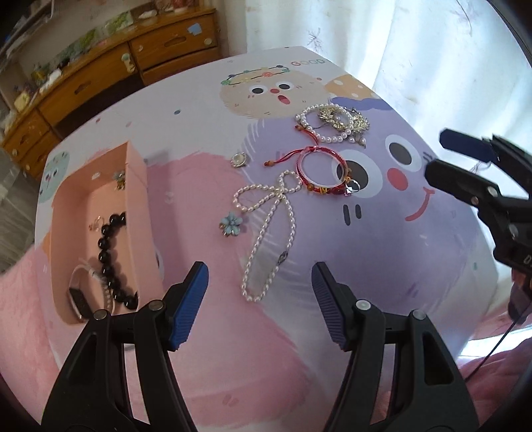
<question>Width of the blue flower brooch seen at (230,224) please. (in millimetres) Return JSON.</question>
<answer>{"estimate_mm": 20}</answer>
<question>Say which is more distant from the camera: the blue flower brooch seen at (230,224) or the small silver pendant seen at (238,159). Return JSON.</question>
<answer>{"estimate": "small silver pendant"}</answer>
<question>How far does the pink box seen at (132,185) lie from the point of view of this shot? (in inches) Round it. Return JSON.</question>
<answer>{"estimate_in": 7}</answer>
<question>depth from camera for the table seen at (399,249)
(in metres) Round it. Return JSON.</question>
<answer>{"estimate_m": 0.18}</answer>
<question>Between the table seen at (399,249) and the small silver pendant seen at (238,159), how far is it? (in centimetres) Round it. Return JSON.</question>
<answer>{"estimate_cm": 20}</answer>
